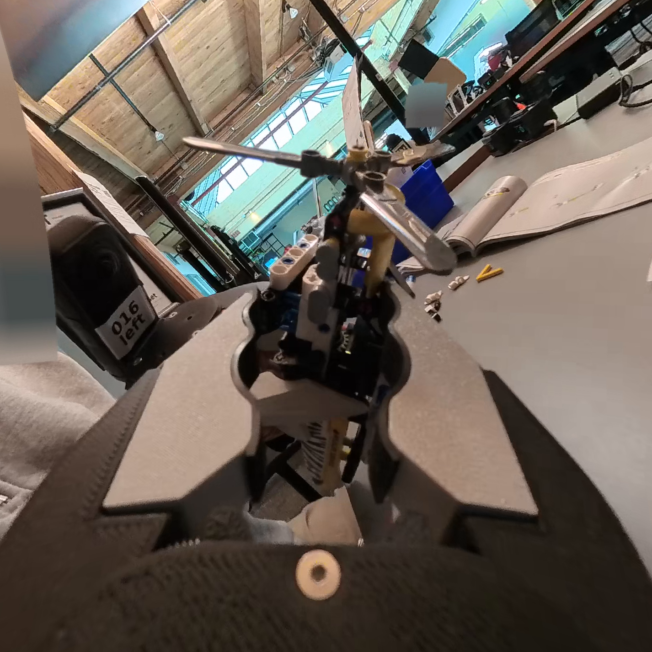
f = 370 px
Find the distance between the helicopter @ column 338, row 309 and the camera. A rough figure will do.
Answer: 14 cm
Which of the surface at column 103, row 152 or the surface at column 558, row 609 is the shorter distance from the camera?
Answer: The surface at column 558, row 609
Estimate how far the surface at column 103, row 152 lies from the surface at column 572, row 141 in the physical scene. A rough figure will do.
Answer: 497 cm
